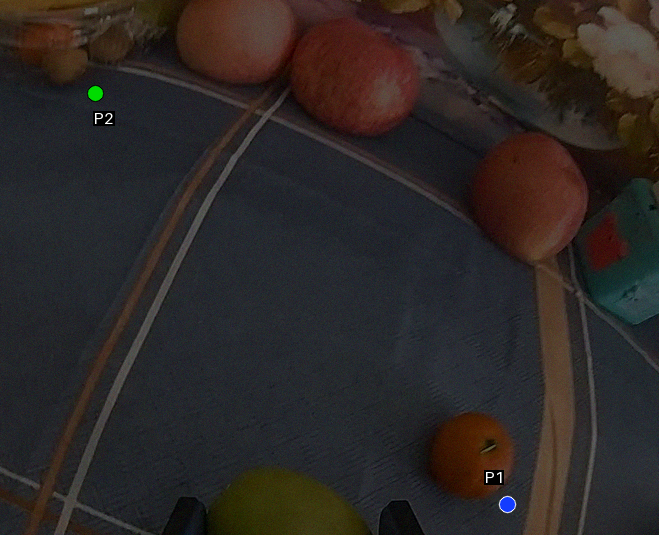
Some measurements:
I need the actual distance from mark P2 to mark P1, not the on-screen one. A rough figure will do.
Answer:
Approx. 31cm
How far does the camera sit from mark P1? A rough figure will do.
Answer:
Approx. 19cm
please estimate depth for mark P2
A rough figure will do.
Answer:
Approx. 23cm
